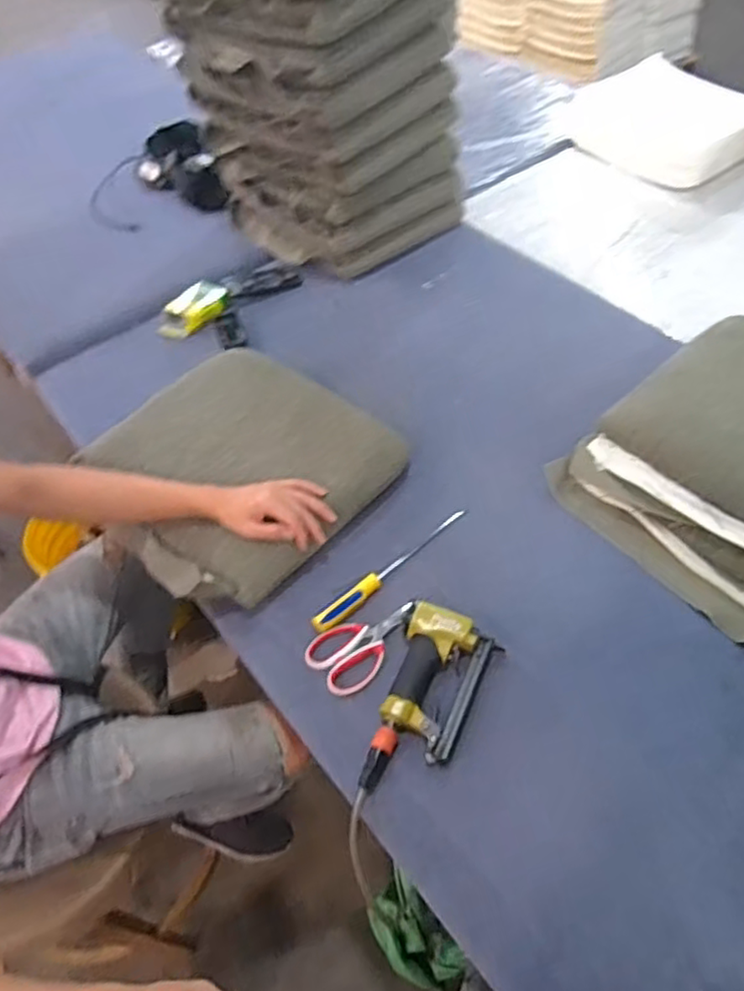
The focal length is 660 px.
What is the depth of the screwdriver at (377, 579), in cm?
98.2
